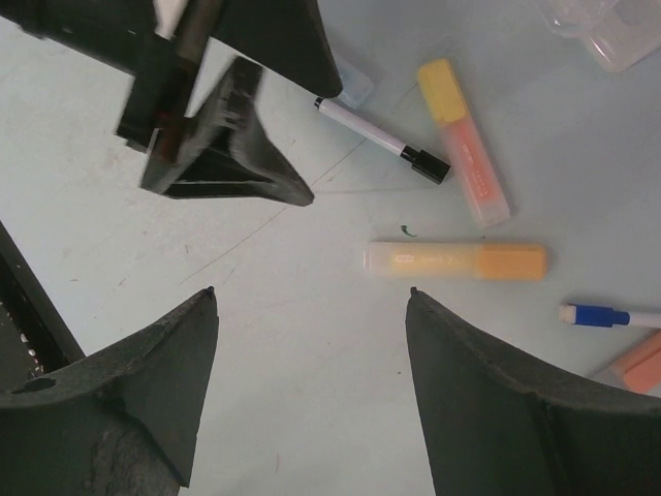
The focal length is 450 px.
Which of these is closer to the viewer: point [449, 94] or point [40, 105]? Point [449, 94] is nearer.
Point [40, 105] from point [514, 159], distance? The distance is about 361 mm.
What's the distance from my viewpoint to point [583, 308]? The depth is 289 mm.
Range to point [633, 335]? I'd estimate 294 mm.
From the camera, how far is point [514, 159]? I'd estimate 306 mm.
